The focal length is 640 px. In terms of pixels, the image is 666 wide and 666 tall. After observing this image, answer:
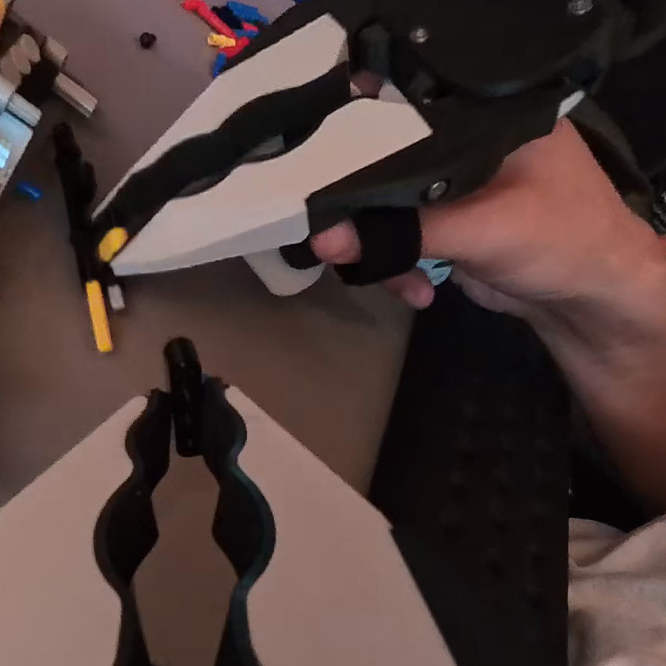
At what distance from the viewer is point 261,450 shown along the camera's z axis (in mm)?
110

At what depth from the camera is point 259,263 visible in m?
0.230

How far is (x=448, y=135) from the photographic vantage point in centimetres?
20.9

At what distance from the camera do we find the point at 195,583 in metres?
0.176

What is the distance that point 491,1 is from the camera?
0.229 meters

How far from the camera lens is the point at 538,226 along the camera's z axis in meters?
0.260

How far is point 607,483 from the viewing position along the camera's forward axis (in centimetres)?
39.9
